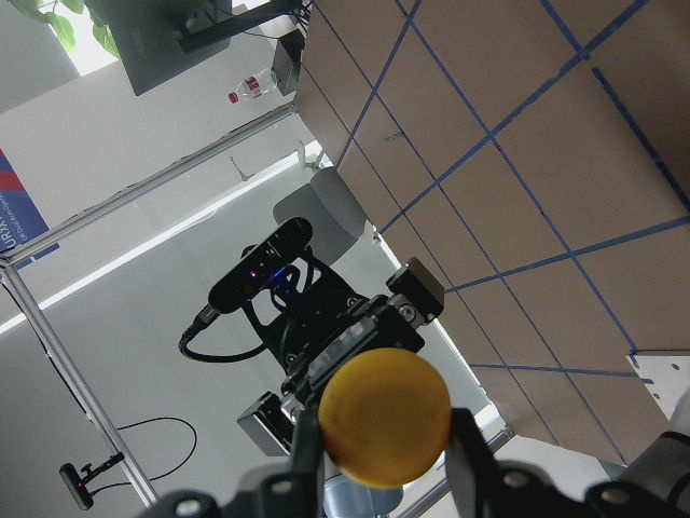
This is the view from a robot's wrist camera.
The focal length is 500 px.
Guess how far the surface at <12, 95> is from the lens.
A: 2.50 m
B: 3.78 m
C: 5.70 m
A
Taking the surface at <671, 111> as the reference, how far behind it is the surface at <414, 221> in depth?
A: 0.71 m
B: 1.37 m
A
Of the two, the surface at <316, 180> and the surface at <320, 70>, which is closest to the camera?
A: the surface at <320, 70>
B: the surface at <316, 180>
A
If I'm looking through this camera, how far away is the surface at <409, 89>?
A: 0.66 m
B: 0.97 m
B
What distance separates the surface at <73, 185> from the camera?
A: 3.91 m
B: 2.50 m
C: 9.54 m
D: 6.11 m
B
